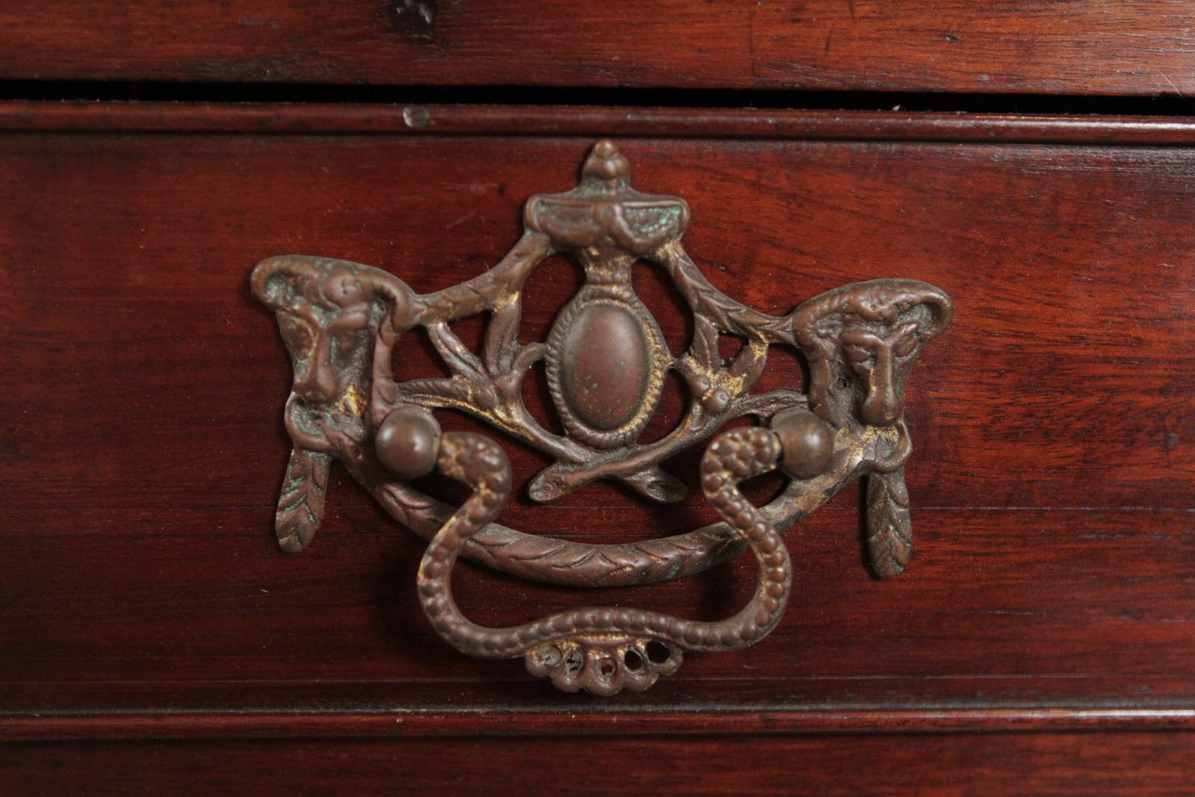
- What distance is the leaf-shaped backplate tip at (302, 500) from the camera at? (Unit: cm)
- Roughly 27.0 centimetres.
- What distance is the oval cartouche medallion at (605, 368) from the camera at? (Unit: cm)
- Roughly 26.1 centimetres.
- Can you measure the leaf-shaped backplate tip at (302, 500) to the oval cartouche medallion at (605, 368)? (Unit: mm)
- They're about 59 millimetres apart.
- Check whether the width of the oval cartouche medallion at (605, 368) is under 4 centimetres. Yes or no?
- Yes
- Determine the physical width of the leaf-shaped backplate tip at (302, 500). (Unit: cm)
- It's about 0.8 centimetres across.
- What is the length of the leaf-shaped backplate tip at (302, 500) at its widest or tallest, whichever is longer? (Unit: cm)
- About 1.8 centimetres.
